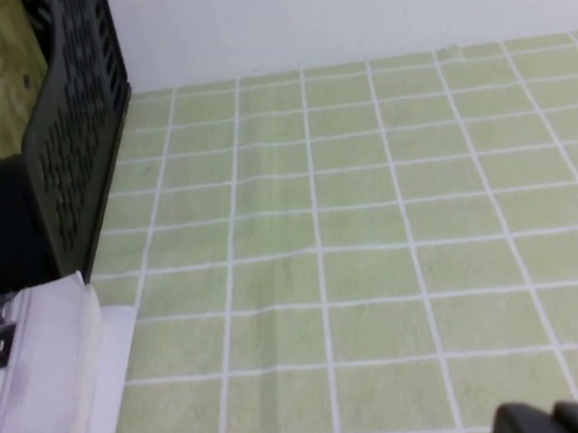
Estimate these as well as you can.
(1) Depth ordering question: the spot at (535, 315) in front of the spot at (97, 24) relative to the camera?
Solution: Yes.
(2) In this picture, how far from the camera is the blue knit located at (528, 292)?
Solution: Not visible.
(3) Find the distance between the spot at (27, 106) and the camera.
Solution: 48.6 cm.
